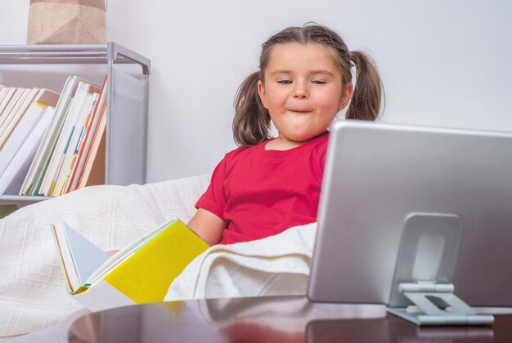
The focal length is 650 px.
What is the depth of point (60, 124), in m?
1.922
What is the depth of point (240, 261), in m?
0.834
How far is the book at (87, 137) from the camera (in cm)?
191.3
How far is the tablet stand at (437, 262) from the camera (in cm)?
64.7
